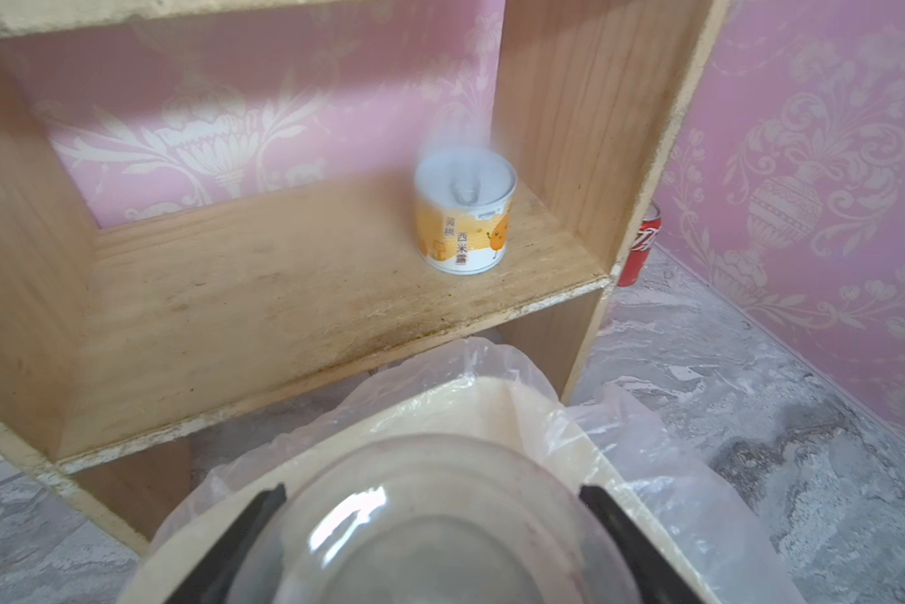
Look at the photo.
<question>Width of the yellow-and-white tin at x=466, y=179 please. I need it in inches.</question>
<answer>2.6 in or so.</answer>
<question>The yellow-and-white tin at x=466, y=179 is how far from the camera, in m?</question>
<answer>Maybe 0.327 m.</answer>
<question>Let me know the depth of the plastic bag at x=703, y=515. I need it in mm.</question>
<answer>Its depth is about 182 mm.</answer>
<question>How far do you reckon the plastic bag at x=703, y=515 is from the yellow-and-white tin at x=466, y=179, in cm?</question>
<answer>roughly 22.7 cm</answer>
